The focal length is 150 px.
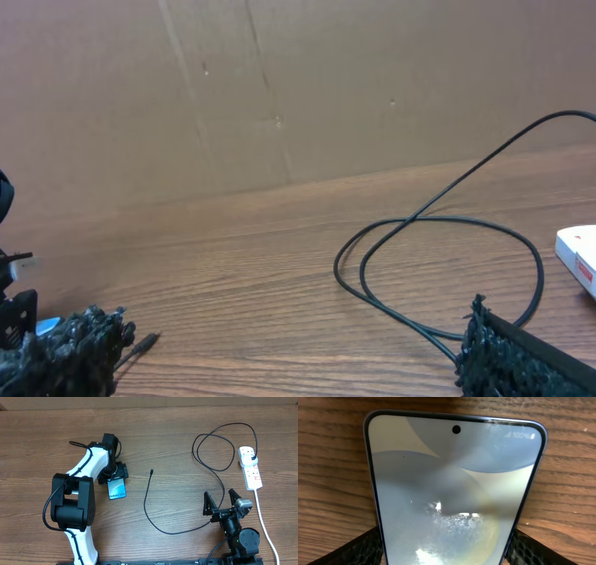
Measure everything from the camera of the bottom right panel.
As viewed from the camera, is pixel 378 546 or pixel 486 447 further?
pixel 378 546

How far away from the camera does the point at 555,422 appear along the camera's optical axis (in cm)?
6.9

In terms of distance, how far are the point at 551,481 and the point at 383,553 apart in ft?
0.359

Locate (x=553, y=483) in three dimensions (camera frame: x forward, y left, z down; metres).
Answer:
(0.083, -0.059, 0.001)

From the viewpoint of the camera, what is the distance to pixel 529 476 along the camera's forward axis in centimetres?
7.2

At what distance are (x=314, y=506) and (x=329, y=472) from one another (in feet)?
0.087

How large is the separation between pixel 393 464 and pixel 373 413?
0.076ft

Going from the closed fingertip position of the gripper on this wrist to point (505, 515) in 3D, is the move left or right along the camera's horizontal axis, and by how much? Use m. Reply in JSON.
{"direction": "right", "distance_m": 0.032}

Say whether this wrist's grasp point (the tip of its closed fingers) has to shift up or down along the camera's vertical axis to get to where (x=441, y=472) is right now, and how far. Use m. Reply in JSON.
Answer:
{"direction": "up", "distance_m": 0.038}

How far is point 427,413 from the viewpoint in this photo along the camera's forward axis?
0.213ft

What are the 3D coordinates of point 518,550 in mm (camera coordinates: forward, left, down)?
(83, -40, 38)

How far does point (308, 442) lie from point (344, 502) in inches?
1.39

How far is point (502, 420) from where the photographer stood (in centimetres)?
6.3

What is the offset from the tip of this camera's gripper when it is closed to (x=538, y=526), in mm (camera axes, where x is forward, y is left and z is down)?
(2, -60, -5)

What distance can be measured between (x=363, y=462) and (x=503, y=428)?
6.8cm

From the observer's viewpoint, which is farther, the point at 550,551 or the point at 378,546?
the point at 378,546

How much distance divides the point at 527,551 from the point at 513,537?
0.016 m

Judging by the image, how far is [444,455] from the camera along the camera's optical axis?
0.222ft

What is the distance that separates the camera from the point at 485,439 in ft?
0.212

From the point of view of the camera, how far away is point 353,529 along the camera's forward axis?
0.095 meters

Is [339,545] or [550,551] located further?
[339,545]

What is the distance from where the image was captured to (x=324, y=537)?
0.098m

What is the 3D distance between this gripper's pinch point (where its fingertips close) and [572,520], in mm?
81

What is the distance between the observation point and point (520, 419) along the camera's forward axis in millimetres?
66

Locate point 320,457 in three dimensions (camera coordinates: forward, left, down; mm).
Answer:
(74, 63, -12)
